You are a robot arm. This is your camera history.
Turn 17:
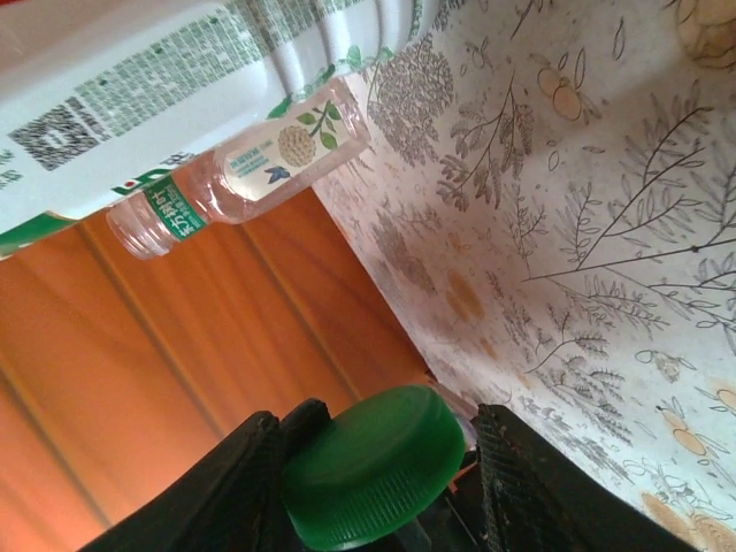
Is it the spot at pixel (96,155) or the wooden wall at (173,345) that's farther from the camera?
the wooden wall at (173,345)

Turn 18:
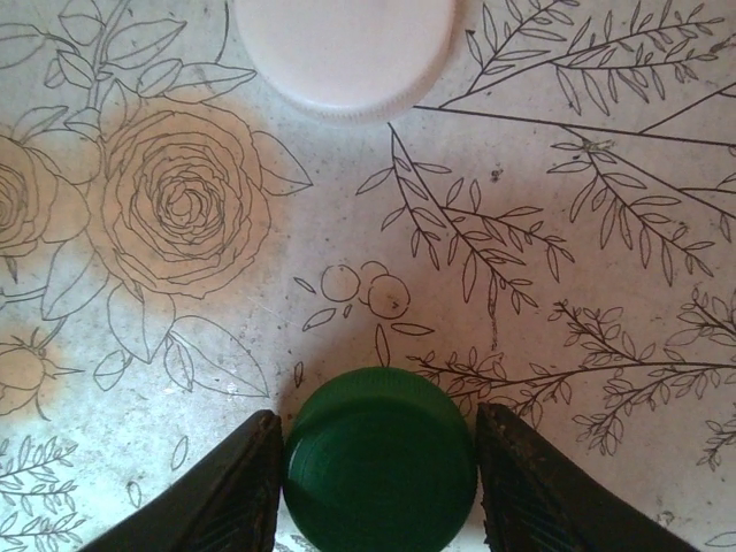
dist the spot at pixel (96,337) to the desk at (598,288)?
10.8 cm

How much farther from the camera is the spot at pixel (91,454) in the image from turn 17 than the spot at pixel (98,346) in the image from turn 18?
55.9 cm

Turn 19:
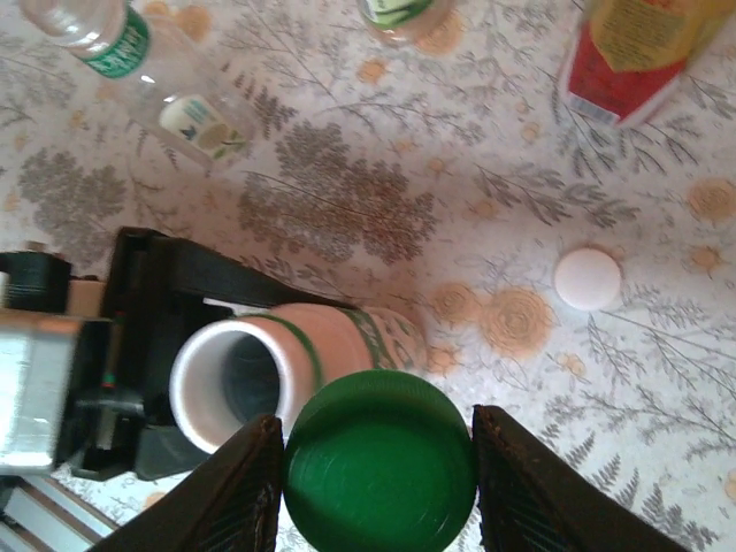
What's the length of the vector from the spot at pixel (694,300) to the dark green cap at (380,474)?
27.0 cm

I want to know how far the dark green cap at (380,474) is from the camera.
8.6 cm

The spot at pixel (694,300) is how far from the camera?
27.0 cm

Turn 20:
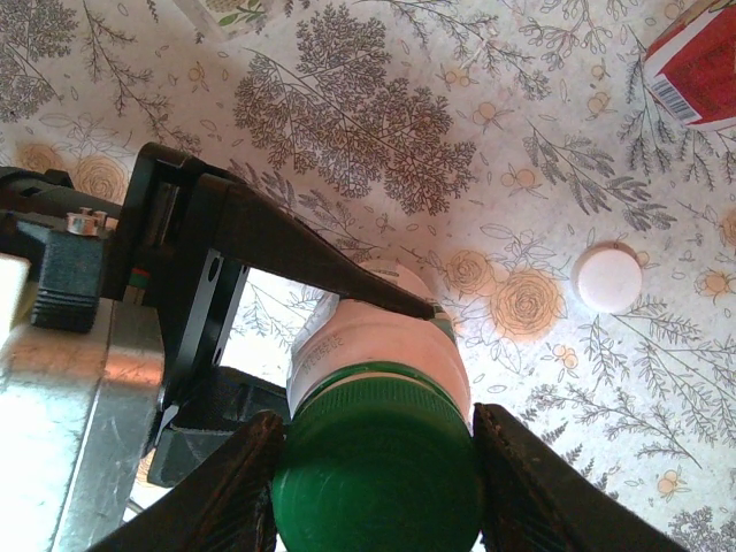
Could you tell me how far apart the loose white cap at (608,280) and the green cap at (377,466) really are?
23.7 cm

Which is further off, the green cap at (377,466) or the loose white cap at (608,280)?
the loose white cap

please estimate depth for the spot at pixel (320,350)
11.4 cm

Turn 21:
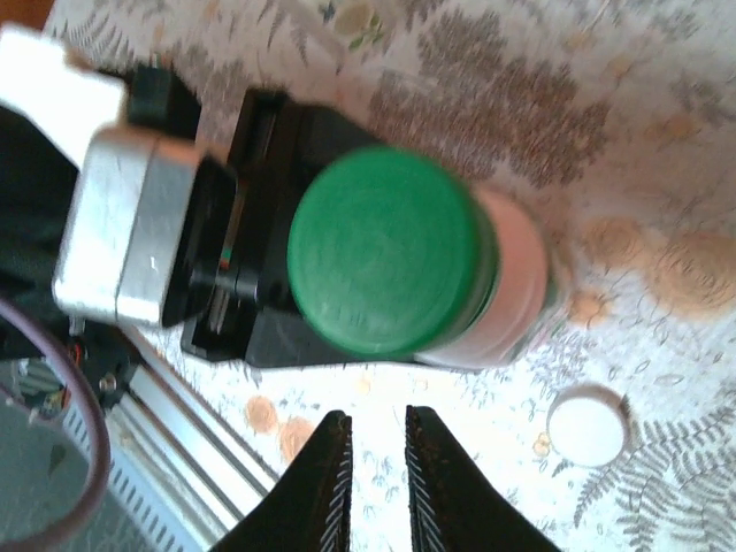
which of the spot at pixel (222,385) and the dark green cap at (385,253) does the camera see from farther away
the spot at pixel (222,385)

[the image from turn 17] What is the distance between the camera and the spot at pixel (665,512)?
21.7 cm

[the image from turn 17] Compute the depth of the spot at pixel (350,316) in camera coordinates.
72.9 cm

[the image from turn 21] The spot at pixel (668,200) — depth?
23.5 cm

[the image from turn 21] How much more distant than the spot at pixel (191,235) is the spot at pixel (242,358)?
6.3 cm

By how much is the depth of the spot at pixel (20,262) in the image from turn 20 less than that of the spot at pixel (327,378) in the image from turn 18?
2.7 cm

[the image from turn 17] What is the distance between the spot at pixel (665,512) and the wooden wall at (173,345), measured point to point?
65.3 cm

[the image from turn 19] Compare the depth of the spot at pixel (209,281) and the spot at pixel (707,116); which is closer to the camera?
the spot at pixel (209,281)

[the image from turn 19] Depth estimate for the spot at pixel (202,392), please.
12.3 cm

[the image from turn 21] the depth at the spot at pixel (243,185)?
15.5 cm

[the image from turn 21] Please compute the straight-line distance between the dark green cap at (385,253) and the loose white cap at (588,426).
21.2 cm

